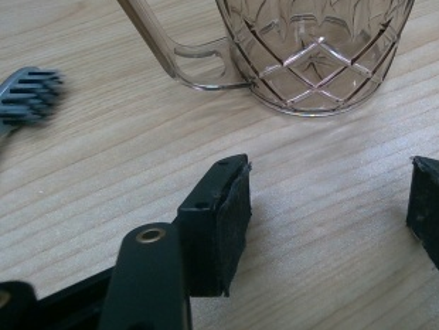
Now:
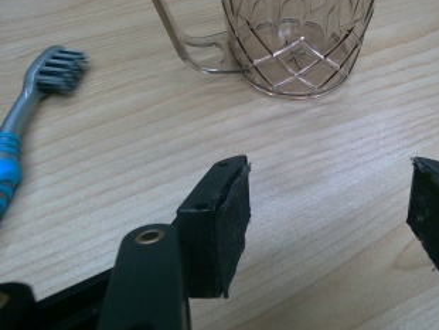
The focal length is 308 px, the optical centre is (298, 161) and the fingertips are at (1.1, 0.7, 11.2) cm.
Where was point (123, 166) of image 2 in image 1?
[103, 214]
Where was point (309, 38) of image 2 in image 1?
[330, 38]
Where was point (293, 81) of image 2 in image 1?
[312, 95]
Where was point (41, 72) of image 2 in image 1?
[4, 101]
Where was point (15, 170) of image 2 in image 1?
out of view
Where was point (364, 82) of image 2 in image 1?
[403, 89]
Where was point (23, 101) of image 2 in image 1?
out of view
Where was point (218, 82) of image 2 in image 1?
[220, 100]
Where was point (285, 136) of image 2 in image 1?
[303, 168]
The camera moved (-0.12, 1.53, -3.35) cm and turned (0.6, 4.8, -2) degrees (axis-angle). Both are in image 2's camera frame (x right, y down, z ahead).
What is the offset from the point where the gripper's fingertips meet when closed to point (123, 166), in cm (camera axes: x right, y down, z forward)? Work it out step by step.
Match in image 1: (103, 214)
Lens distortion: small
Without the rotation = (103, 214) rotated by (-0.6, -4.8, 2) degrees = (62, 213)
Shift in x = 62 - 123 = -61 px
Pixels from centre = 62 - 298 = -236 px
Depth = (focal length * move right - pixels from centre * move ahead) / shift = (308 * (-0.12) - (-236) * (-3.35)) / (-61) = (-36.96 - 790.6) / (-61) = -827.56 / (-61) = 13.6 cm
Right of the camera = (x - centre x) * depth / focal length = (123 - 298) * 13.6 / 308 = -7.7 cm
Down from the camera = (y - centre y) * depth / focal length = (166 - 161) * 13.6 / 308 = 0.2 cm
From the fingertips = (right, down, depth) - fingertips = (-7.7, 0.2, 13.6) - (1.1, 0.7, 11.2) = (-8.8, -0.5, 2.4) cm
If I closed now, would that point be between the fingertips? no
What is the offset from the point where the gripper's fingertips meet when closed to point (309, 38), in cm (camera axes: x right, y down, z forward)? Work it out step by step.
Match in image 1: (330, 38)
Lens distortion: small
Without the rotation = (330, 38) rotated by (-0.6, -4.8, 2) degrees = (308, 43)
Shift in y = 43 - 38 = 5 px, too small to triangulate
Depth by eye: about 13.2 cm
Right of the camera = (x - centre x) * depth / focal length = (309 - 298) * 13.2 / 308 = 0.5 cm
Down from the camera = (y - centre y) * depth / focal length = (38 - 161) * 13.2 / 308 = -5.3 cm
From the fingertips = (right, down, depth) - fingertips = (0.5, -5.3, 13.2) - (1.1, 0.7, 11.2) = (-0.6, -6.0, 2.0) cm
If I closed now, would that point be between the fingertips? no
